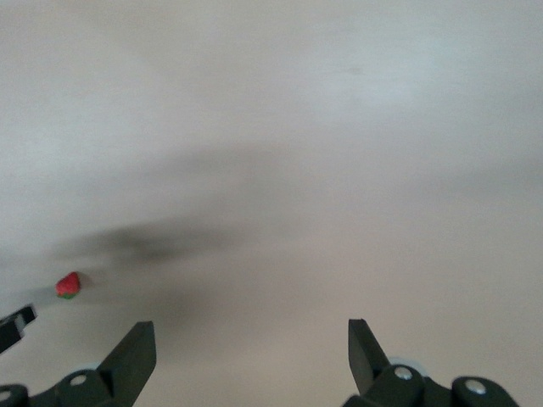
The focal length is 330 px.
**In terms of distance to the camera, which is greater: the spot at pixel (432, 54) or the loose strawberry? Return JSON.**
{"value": "loose strawberry"}

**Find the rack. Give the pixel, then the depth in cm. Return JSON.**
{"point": null, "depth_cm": null}

